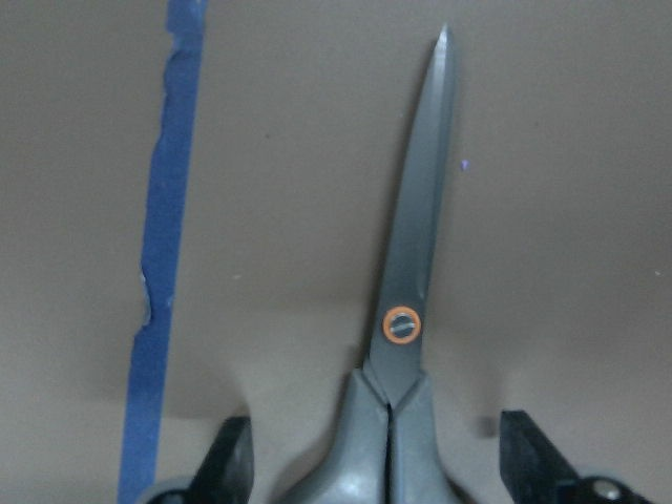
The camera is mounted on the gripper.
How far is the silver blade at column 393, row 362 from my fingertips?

~1.4 inches

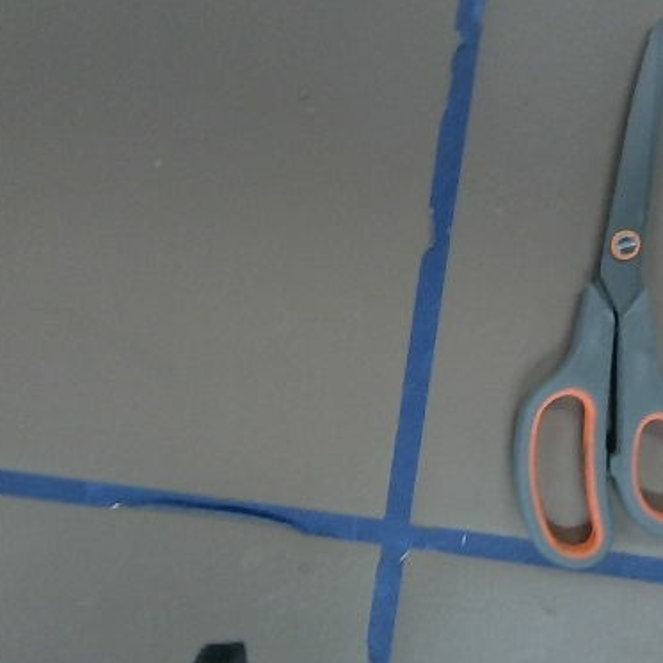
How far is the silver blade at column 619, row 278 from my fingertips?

~6.8 inches

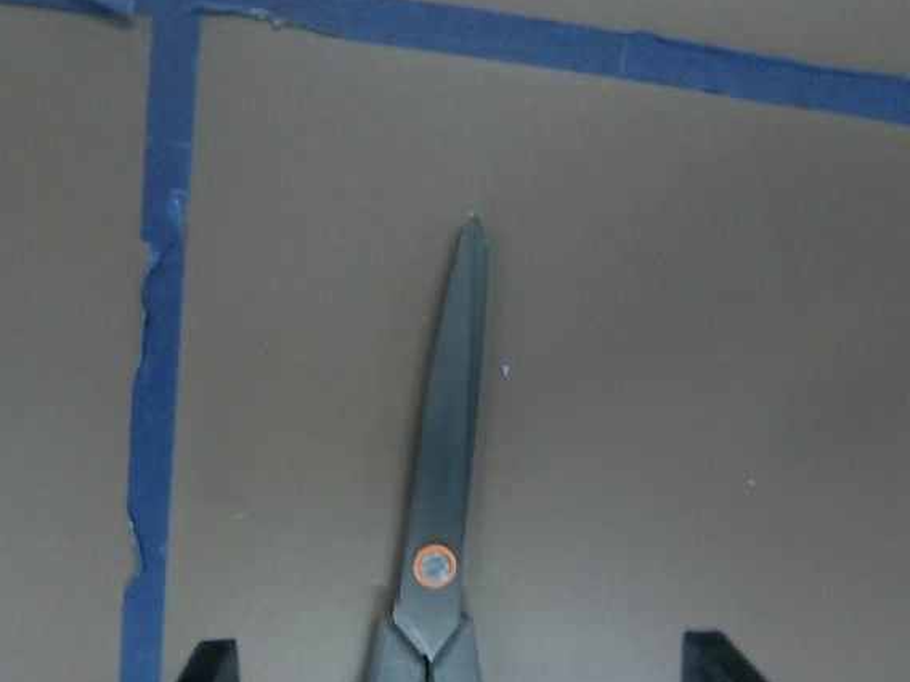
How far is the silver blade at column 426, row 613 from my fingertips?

~0.8 inches

